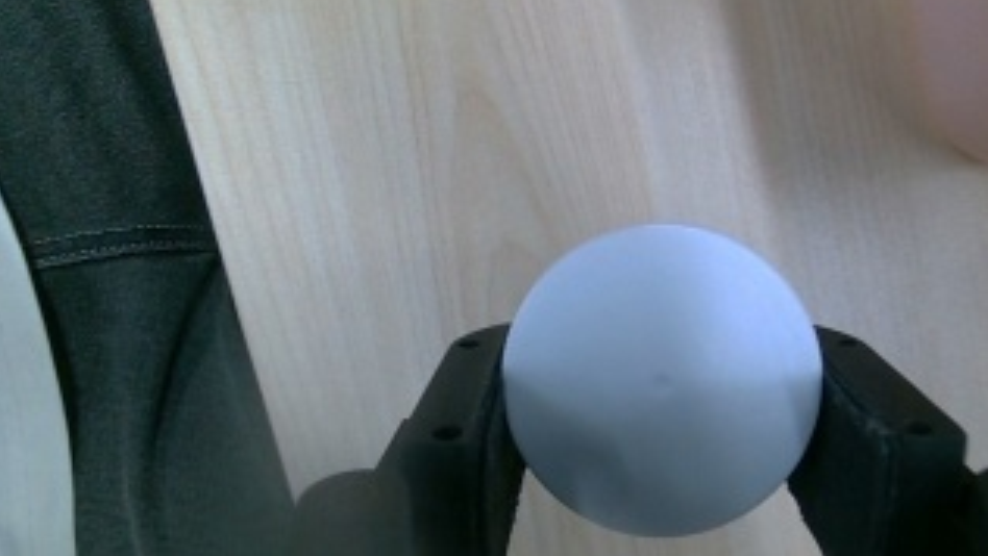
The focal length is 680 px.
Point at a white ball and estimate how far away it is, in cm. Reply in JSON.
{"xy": [661, 354], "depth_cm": 8.2}
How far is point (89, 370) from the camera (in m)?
0.25
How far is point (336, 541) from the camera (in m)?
0.06
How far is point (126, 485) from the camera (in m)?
0.25
